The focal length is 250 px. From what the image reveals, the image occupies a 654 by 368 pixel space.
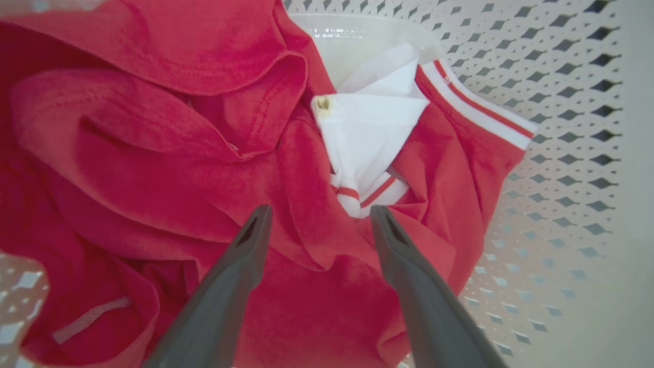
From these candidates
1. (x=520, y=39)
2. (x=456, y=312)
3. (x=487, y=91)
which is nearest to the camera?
(x=456, y=312)

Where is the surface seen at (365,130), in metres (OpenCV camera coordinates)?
(0.020, -0.025, 0.134)

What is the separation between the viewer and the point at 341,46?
168 mm

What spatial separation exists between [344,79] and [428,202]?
3.59 inches

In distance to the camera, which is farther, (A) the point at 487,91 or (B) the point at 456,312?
(A) the point at 487,91

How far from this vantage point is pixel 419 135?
15.1 centimetres

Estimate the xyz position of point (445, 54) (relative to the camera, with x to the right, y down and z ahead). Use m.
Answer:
(0.074, -0.076, 0.153)

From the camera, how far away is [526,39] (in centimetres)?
11.8

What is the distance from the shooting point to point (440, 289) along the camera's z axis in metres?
0.065

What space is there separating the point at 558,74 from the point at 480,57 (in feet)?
0.129

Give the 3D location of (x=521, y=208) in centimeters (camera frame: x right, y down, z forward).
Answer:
(11.0, 1.8, 13.9)

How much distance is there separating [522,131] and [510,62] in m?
0.036

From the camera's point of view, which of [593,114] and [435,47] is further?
[435,47]

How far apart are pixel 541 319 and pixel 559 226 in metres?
0.046

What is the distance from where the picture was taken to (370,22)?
0.168 metres

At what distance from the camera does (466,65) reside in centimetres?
14.7

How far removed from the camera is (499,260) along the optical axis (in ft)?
0.470

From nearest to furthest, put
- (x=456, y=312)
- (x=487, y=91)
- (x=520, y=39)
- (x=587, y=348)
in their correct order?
(x=456, y=312)
(x=587, y=348)
(x=520, y=39)
(x=487, y=91)

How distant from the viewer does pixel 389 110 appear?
0.133m

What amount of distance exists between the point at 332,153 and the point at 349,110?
24mm

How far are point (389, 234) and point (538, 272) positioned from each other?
0.103m

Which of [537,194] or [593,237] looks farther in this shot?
[537,194]

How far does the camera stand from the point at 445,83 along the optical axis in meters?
0.145
